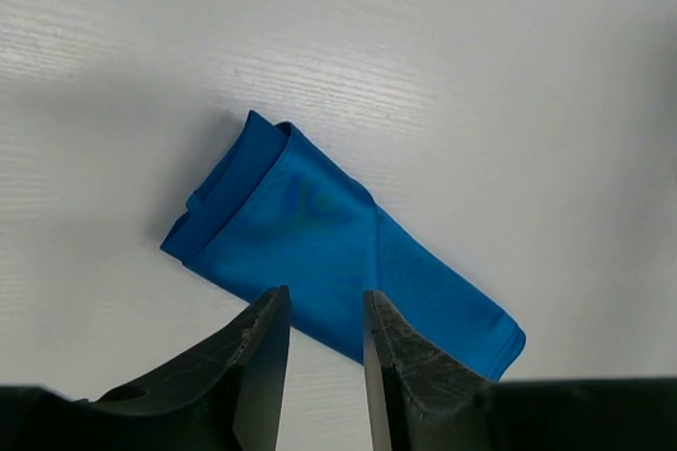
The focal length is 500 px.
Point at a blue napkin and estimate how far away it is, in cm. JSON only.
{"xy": [277, 216], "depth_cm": 24.7}
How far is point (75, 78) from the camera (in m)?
0.217
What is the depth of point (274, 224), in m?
0.249
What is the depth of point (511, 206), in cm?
35.3
